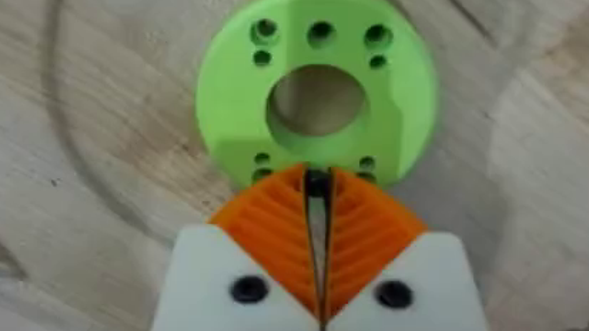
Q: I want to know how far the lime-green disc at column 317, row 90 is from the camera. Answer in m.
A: 0.203 meters
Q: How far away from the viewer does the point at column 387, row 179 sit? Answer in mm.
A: 206 millimeters
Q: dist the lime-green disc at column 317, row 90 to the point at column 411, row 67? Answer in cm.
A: 4.0 centimeters
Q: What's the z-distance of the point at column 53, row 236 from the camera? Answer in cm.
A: 24.5 centimeters
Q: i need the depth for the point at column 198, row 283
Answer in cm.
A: 14.5 centimeters
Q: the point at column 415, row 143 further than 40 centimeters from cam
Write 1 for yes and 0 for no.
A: 0
